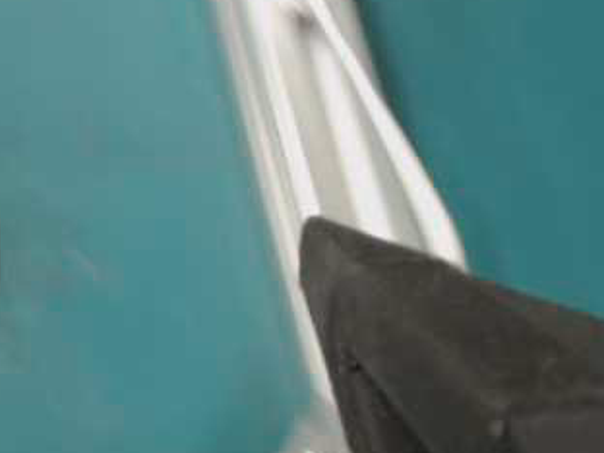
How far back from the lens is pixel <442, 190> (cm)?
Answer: Approx. 36.6 cm
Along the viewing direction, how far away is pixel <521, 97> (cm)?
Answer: Approx. 39.4 cm
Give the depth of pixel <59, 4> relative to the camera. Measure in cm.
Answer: Approx. 35.4 cm
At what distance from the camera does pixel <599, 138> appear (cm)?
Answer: Approx. 39.6 cm
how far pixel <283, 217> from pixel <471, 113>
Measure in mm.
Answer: Approx. 85 mm
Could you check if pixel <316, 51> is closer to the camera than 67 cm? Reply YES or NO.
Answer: YES
